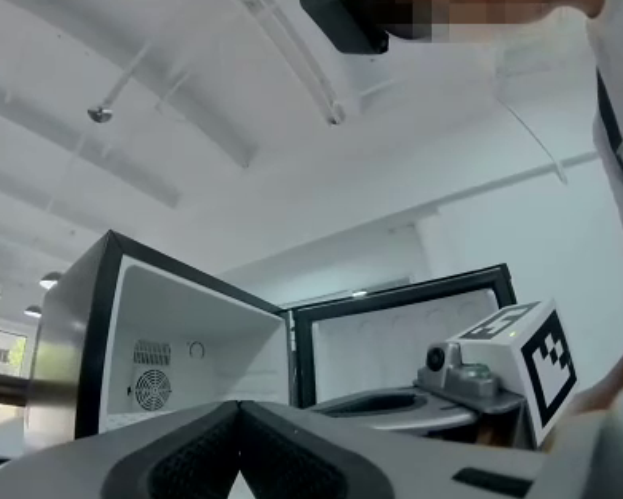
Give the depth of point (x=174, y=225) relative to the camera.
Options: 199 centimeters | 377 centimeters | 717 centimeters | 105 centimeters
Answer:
377 centimeters
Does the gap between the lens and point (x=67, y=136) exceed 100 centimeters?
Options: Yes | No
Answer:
Yes
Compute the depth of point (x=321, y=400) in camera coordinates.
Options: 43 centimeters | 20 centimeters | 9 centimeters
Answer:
43 centimeters
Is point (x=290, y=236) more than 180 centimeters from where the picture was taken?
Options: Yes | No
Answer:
Yes
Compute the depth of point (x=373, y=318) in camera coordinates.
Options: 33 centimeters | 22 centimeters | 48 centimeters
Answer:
48 centimeters
